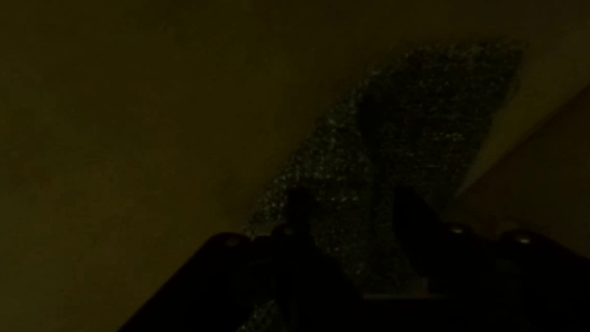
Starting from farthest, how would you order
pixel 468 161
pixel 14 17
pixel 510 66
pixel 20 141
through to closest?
pixel 468 161 > pixel 510 66 > pixel 20 141 > pixel 14 17

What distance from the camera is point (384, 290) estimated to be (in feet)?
0.718

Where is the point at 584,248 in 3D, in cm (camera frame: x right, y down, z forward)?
(16.0, 4.5, 21.4)

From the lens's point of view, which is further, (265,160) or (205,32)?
(265,160)

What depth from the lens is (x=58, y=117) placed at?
16.4 cm

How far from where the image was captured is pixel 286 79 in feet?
0.570

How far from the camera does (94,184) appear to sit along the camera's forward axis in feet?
0.591

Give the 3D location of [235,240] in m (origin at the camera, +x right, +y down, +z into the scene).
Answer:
(-0.019, 0.023, 0.118)

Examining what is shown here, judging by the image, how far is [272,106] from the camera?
17.8 centimetres

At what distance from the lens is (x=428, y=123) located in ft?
0.619

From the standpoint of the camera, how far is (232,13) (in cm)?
15.7

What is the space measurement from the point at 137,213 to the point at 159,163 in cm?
3.1

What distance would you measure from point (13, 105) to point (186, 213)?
90 mm

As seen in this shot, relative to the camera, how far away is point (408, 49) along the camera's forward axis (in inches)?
6.98

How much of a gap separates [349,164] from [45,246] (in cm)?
16.0

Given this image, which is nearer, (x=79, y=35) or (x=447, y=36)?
(x=79, y=35)

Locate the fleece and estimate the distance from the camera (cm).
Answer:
(431,94), 18.1 cm

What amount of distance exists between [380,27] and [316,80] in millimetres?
37
